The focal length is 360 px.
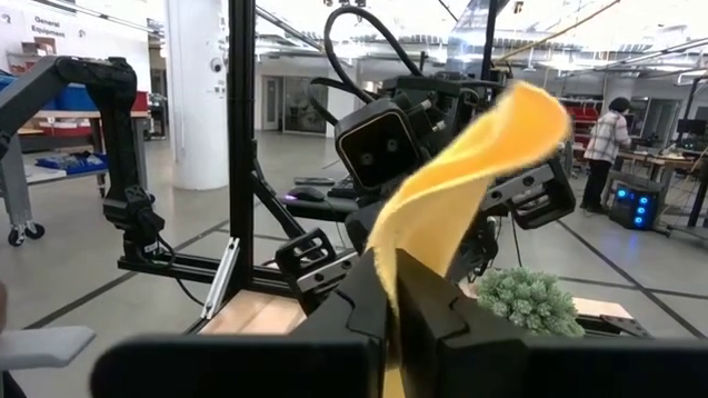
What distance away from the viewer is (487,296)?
0.56m

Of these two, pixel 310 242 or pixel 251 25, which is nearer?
pixel 310 242

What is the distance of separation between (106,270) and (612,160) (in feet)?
18.07

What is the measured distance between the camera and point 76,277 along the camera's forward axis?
7.872 feet

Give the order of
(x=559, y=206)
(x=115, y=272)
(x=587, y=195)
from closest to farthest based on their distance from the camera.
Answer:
(x=559, y=206), (x=115, y=272), (x=587, y=195)

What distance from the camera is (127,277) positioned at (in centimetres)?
246.3

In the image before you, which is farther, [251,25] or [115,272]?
[115,272]

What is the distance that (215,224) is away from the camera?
354.3 cm

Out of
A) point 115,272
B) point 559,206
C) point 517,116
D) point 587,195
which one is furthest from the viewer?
point 587,195

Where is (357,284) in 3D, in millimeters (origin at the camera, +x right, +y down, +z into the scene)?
(1, 18, 79)

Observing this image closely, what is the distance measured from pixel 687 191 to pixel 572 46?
8.121ft

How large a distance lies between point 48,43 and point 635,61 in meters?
7.75

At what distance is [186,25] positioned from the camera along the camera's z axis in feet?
12.17

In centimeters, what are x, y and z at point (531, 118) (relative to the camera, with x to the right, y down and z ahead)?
(4.3, -1.9, 8.7)

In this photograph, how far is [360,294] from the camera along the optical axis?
7.3 centimetres

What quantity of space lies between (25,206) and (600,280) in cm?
465.3

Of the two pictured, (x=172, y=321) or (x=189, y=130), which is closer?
(x=172, y=321)

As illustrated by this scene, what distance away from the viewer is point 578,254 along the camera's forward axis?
3.54 meters

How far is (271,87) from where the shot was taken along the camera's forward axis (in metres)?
5.44

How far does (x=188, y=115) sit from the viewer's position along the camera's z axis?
13.132 feet

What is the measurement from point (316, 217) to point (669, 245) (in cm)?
461.4

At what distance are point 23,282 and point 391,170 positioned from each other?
118.02 inches

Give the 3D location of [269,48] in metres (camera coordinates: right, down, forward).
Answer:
(-1.238, -2.206, 5.282)
